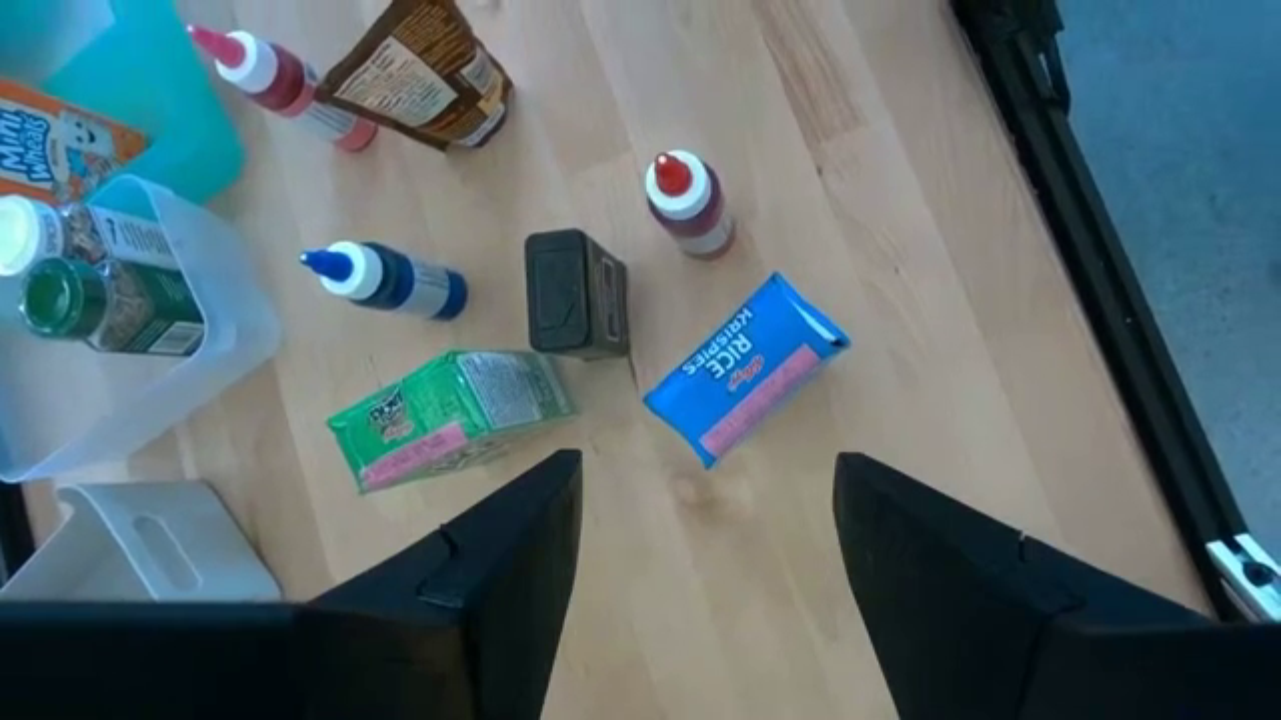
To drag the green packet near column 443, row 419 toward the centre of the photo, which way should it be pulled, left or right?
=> right
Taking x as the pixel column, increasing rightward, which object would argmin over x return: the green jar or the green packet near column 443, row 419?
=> the green jar
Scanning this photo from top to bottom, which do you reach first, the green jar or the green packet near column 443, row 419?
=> the green jar
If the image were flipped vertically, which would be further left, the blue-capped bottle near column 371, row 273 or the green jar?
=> the green jar
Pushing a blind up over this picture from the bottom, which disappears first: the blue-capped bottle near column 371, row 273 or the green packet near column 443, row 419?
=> the green packet
